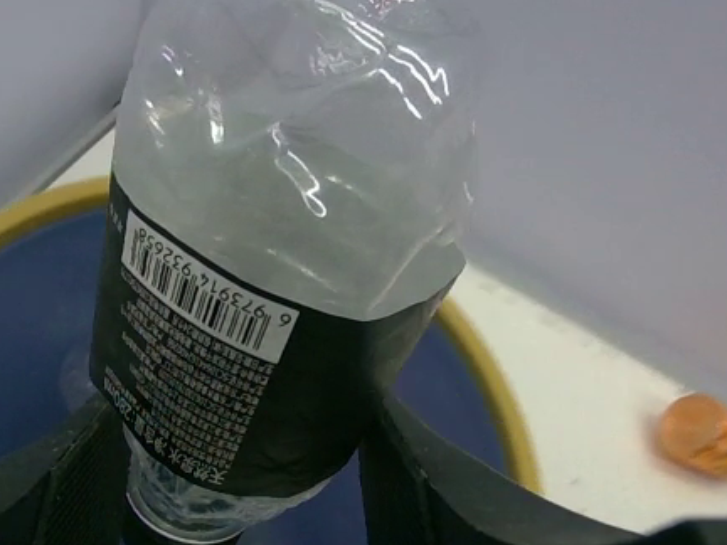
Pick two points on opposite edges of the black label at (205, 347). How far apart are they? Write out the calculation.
Physical size ≈ 5.4 cm
Opposite edges: (97, 311), (374, 404)
Size in pixels = √((374 - 97)² + (404 - 311)²) = 292 px
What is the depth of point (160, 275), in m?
0.103
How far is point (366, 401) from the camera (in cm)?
12.1
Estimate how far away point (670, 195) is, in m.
0.591
